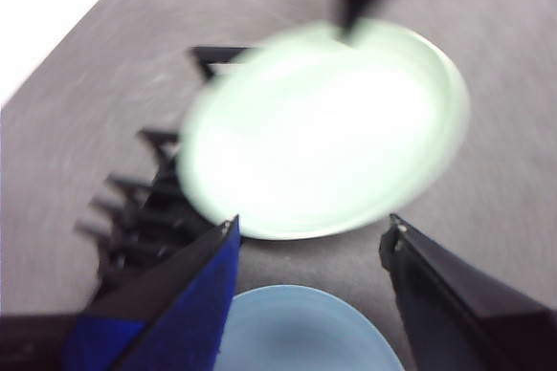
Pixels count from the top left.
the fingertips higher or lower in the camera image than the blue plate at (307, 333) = higher
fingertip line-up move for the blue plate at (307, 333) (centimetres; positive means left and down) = [0.4, 17.1]
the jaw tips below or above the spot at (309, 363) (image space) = above
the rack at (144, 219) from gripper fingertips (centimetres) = 25.4
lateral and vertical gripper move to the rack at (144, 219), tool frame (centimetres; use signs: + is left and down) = [13.4, 10.7]
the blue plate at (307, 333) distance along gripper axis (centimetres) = 13.5
